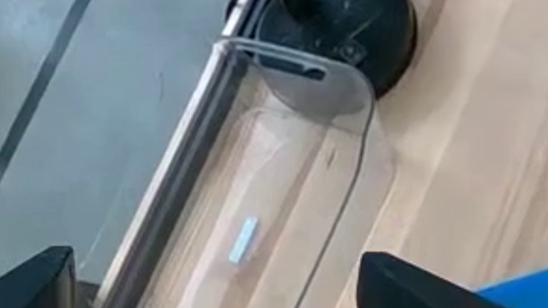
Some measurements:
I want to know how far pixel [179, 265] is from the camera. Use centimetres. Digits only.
52.0
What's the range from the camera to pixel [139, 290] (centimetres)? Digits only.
52.3
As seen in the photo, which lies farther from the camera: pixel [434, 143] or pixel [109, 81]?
pixel [109, 81]
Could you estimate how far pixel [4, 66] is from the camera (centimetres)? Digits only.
211.6
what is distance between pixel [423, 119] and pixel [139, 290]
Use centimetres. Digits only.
27.4
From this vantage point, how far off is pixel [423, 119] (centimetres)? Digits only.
48.2
